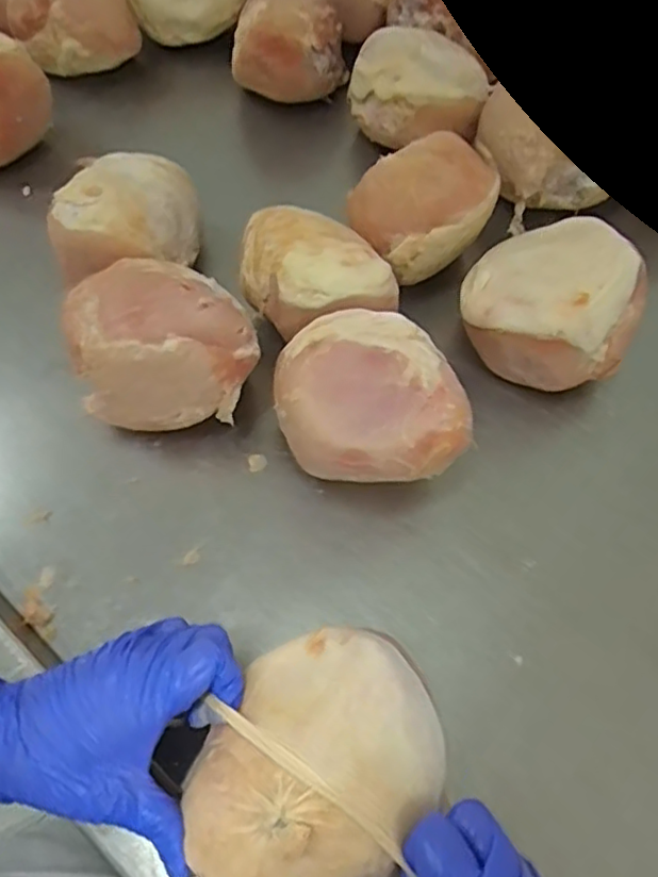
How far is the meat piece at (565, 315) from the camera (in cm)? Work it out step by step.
Edges: (459, 304), (645, 304)
Actual size ≈ 14.3 cm
Size in the image = 645 - 459 = 186 px
Focal length ≈ 680 px
Depth = focal length * actual size / size in the image = 680 * 14.3 / 186 = 52.3 cm
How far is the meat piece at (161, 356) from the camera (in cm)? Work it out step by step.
Edges: (66, 340), (258, 340)
Actual size ≈ 13.9 cm
Size in the image = 258 - 66 = 192 px
Depth = focal length * actual size / size in the image = 680 * 13.9 / 192 = 49.2 cm
